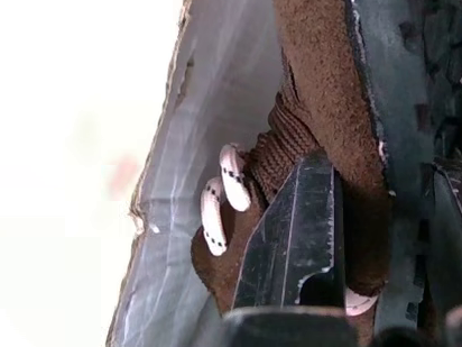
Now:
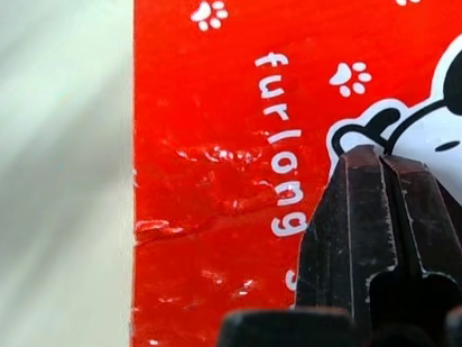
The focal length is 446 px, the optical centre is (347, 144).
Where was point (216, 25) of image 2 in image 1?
out of view
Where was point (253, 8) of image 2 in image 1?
out of view
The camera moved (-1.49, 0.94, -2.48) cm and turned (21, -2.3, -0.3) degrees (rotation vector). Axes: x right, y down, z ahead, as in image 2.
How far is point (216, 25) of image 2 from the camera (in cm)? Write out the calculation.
Match in image 1: out of view, so can't triangulate
Depth ≈ 13.8 cm
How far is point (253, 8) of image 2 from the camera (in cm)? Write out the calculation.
Match in image 1: out of view, so can't triangulate
Depth ≈ 13.8 cm
